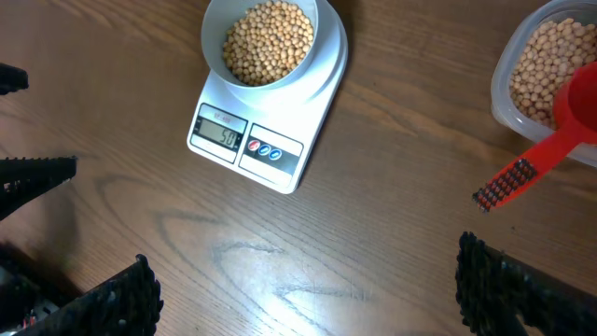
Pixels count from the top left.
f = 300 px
In this picture, the display is left of the gripper or right? Tell me briefly.
Confirmed: left.
Along the line the hand is pointing, how far ahead of the fingertips does the red scoop lie? (Unit: centimeters) Answer in a sentence.
It's 15.7 centimetres.
Please check if the fingers are aligned to the bowl near (x=215, y=35) within 5 centimetres. Write 1 for yes and 0 for no.
0
